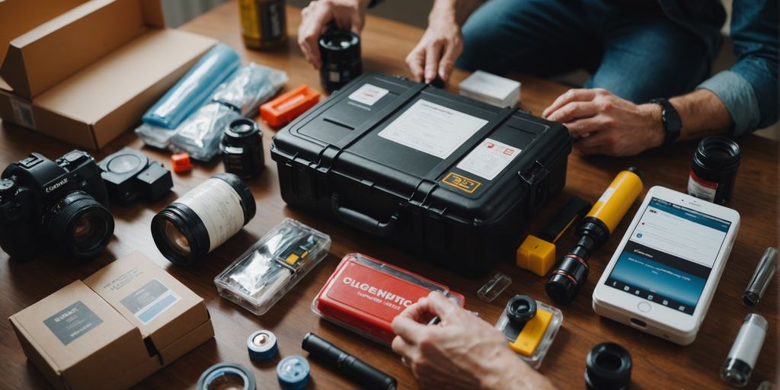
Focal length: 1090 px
narrower than 0.2m, the camera lens seen at <202, 218>? Return a boolean. Answer: True
Check the length of the red first aid case seen at <372, 295>. Answer: 0.17m or so.
Looking at this picture, how long is the black hard case seen at <413, 177>? Answer: Estimated 0.35m.
